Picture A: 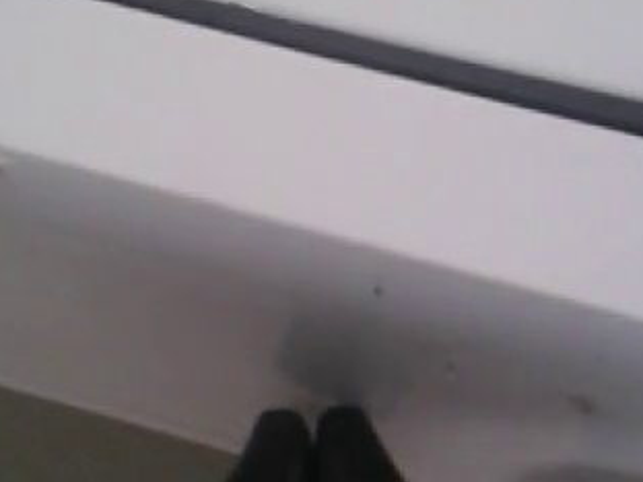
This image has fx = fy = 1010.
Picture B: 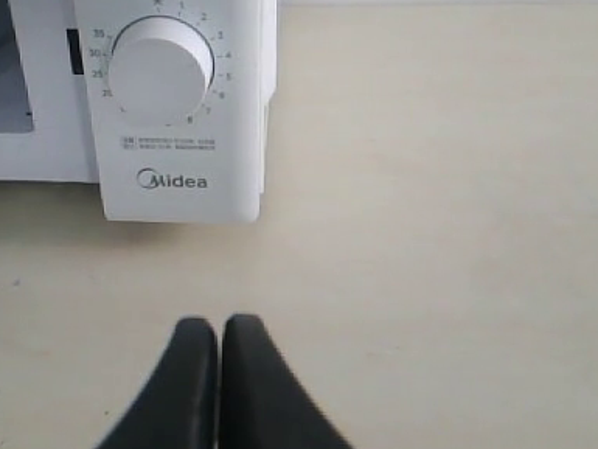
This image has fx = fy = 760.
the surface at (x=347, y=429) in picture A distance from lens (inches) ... 4.3
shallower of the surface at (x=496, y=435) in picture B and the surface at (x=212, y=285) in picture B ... surface at (x=496, y=435) in picture B
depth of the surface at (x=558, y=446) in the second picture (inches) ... 12.6
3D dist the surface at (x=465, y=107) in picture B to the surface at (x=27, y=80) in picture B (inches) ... 11.4
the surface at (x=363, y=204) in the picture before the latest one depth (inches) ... 4.2
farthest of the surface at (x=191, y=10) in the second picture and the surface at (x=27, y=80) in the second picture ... surface at (x=27, y=80) in the second picture
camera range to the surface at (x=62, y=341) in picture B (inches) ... 13.8
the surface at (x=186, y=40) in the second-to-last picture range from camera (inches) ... 4.7
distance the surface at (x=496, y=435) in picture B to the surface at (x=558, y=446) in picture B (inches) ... 0.9
